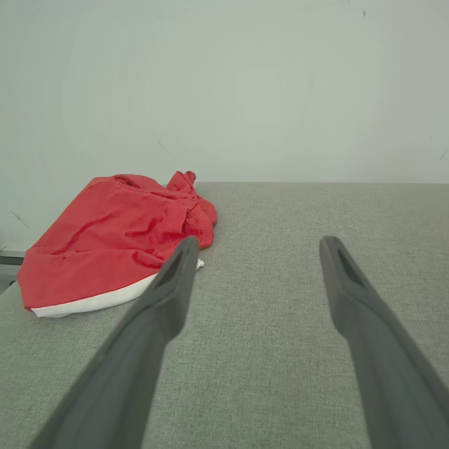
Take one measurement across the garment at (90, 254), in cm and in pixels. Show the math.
Real size ≈ 24.5 cm
Edge pixels: (23, 303), (193, 182)
Size in pixels = √((193 - 23)² + (303 - 182)²) = 209 px
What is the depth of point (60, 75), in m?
0.603
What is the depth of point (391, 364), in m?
0.071
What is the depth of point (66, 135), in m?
0.663
